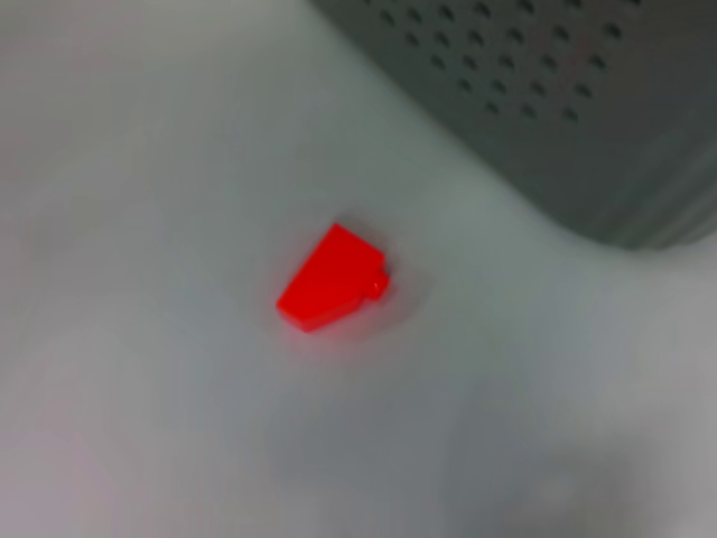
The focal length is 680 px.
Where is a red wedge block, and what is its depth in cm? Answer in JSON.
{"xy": [344, 271], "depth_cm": 20.7}
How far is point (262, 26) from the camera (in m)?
0.249
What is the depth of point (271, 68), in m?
0.244
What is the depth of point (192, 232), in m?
0.226
